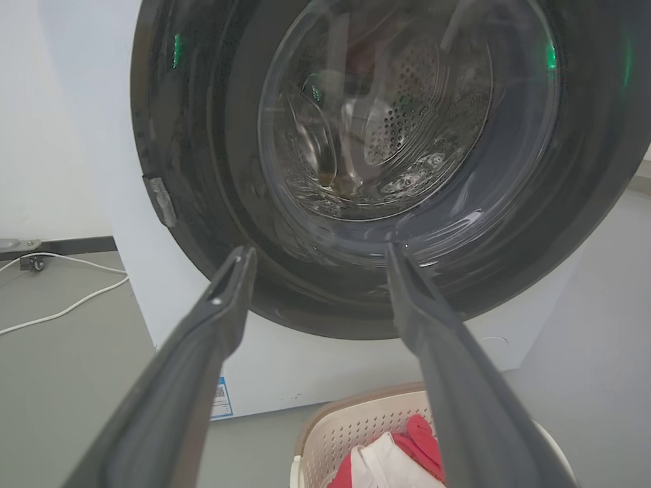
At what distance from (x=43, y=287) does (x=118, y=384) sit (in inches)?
18.42

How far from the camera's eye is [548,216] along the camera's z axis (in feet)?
1.291

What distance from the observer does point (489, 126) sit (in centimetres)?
39.1

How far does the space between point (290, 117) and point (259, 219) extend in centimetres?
11.1

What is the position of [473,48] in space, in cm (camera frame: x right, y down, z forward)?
(15.3, -20.3, 33.2)

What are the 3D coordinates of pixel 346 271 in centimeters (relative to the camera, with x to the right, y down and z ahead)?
(2.6, 3.4, 41.2)

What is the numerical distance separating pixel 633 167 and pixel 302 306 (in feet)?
1.332

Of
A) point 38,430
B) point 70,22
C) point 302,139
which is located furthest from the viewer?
point 38,430

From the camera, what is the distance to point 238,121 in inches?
11.59

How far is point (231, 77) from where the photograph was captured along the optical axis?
0.889 feet

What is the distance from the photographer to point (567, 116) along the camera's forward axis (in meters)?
0.334

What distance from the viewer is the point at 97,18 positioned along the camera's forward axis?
23.7cm

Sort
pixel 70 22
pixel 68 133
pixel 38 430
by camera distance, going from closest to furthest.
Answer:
pixel 70 22
pixel 38 430
pixel 68 133

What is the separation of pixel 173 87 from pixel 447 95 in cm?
28.8

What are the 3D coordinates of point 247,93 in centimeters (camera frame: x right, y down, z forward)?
(-6.8, -13.1, 28.5)

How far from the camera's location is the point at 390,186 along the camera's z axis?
0.429m

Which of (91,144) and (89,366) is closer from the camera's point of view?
(91,144)

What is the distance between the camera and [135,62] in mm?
244

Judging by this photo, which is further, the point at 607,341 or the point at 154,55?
the point at 607,341

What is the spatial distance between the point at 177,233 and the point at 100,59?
156 millimetres

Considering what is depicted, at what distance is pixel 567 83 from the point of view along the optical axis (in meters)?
0.316

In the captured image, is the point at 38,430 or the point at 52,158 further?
the point at 52,158

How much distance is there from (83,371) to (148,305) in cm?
45.1
